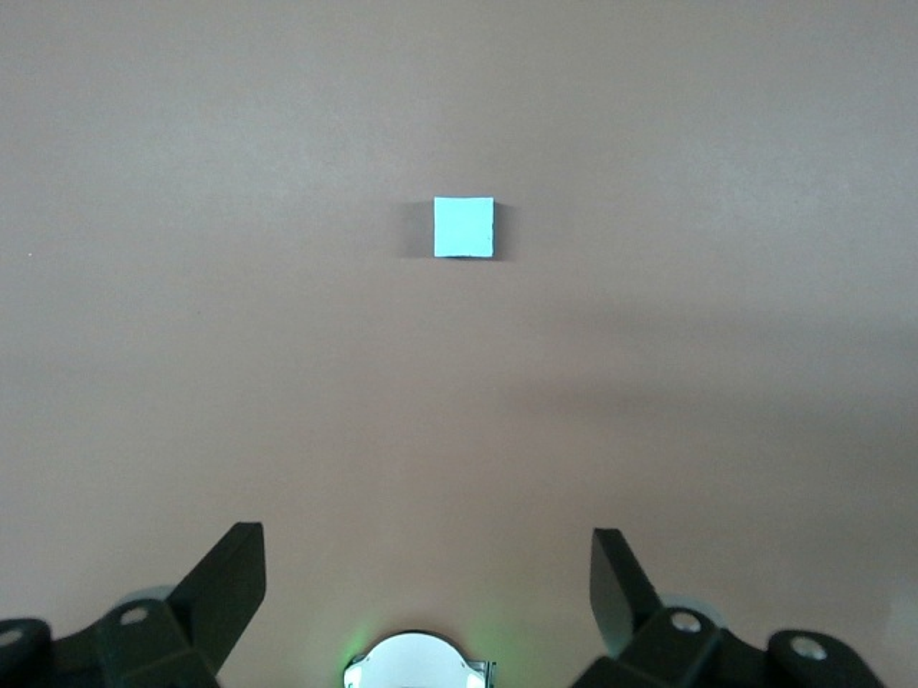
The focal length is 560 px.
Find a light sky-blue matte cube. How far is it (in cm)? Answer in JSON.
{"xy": [464, 221], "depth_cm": 56.0}
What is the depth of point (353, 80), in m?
0.58
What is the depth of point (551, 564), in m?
0.69
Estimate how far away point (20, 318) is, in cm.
62.8
